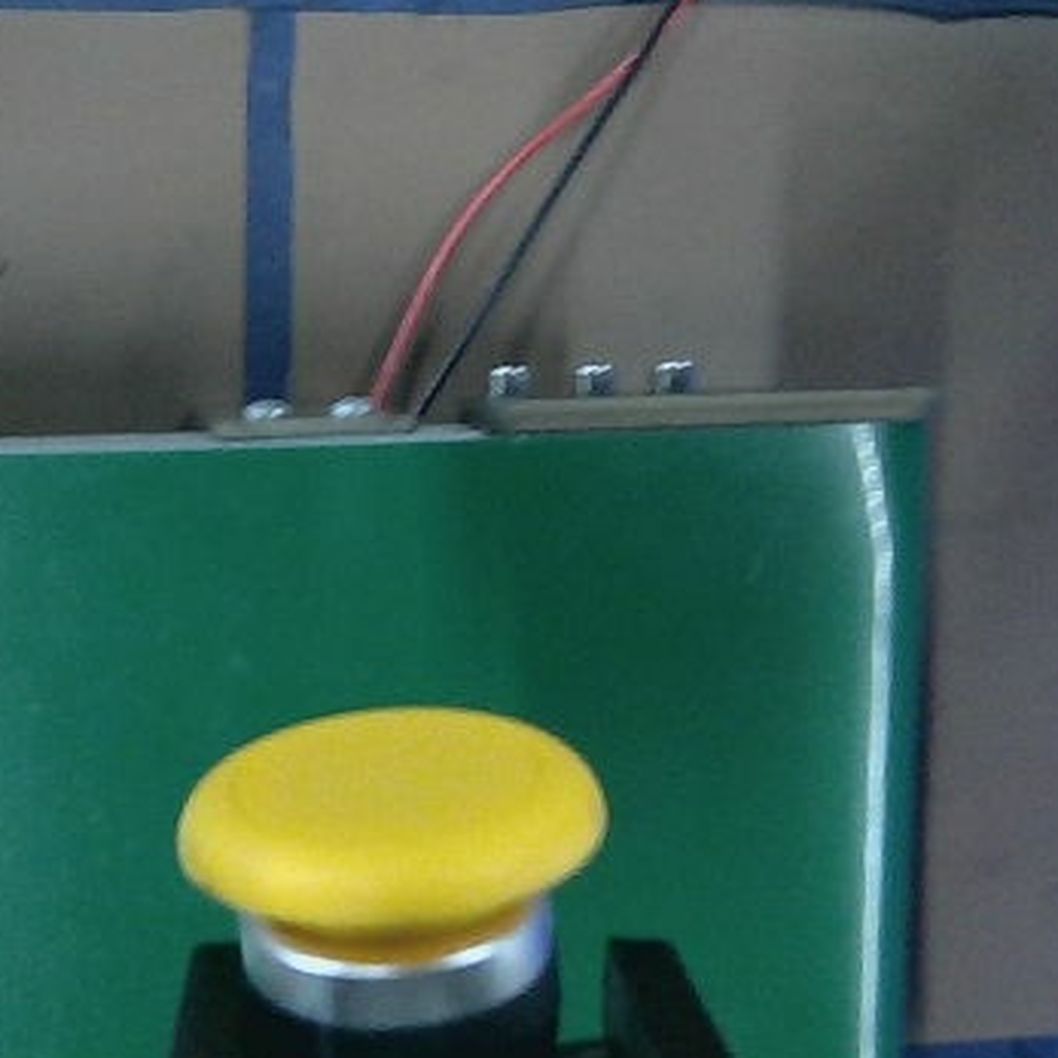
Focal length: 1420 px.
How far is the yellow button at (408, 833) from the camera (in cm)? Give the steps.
True size ≈ 4.4 cm
Edge pixels: (181, 833), (602, 833)
Size in the image = 602 − 181 = 421 px
Distance from the camera = focal length × true size ÷ size in the image = 1420 × 4.4 ÷ 421 = 14.8 cm
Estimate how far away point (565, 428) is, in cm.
23.5
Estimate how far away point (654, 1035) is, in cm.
13.5
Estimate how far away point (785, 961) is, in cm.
25.3
